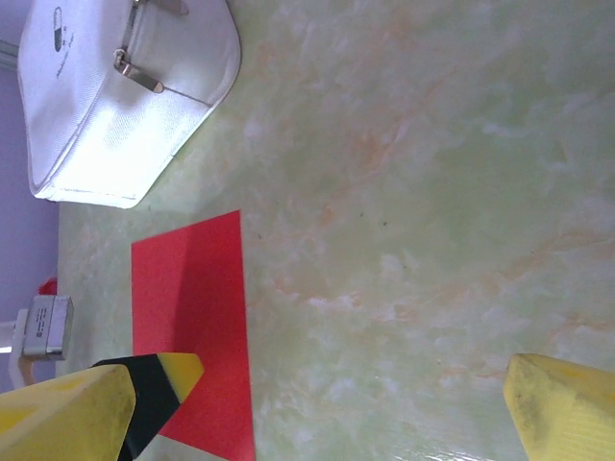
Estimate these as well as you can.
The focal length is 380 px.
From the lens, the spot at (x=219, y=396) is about 308 mm away.
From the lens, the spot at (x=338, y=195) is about 241 mm away.
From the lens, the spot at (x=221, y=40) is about 300 mm away.
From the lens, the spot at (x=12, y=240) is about 624 mm away.
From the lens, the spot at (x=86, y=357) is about 497 mm away.
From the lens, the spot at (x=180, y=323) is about 352 mm away.
